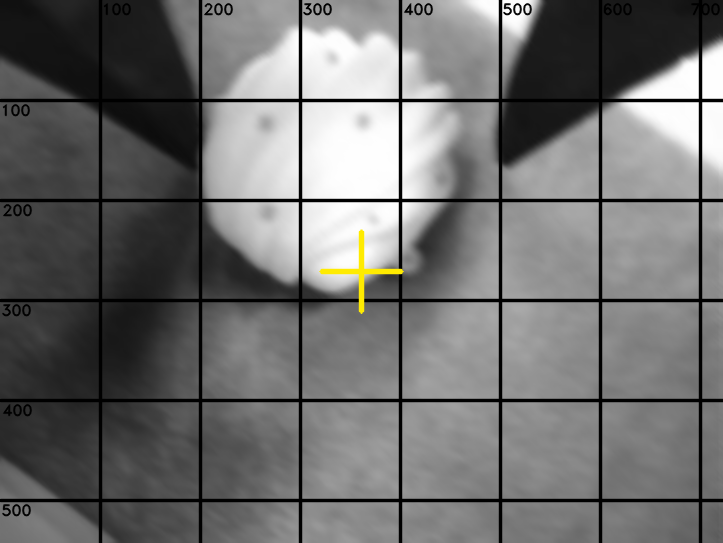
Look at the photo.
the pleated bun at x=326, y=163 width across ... 5.5 centimeters
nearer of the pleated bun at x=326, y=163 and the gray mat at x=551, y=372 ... the pleated bun
